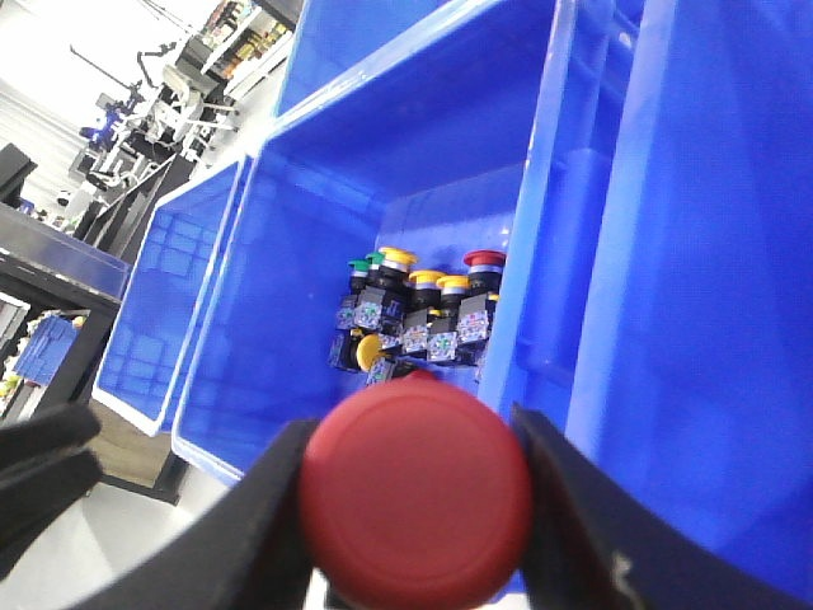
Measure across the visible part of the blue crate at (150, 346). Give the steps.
Real size ≈ 32.4 cm
Edge pixels: (128, 419), (200, 180)
Size in pixels = √((200 - 128)² + (419 - 180)²) = 250 px
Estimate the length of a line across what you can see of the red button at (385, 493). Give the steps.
Real size ≈ 3.5 cm
Edge pixels: (300, 493), (530, 493)
Size in pixels = 530 - 300 = 230 px
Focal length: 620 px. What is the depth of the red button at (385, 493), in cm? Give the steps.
Depth = focal length · real size / size in pixels = 620 · 3.5 / 230 = 9.4 cm
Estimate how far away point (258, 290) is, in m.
0.637
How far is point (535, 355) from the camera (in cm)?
27.2
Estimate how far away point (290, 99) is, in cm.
66.1
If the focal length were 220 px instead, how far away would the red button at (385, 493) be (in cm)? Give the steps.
Depth = focal length · real size / size in pixels = 220 · 3.5 / 230 = 3.3 cm
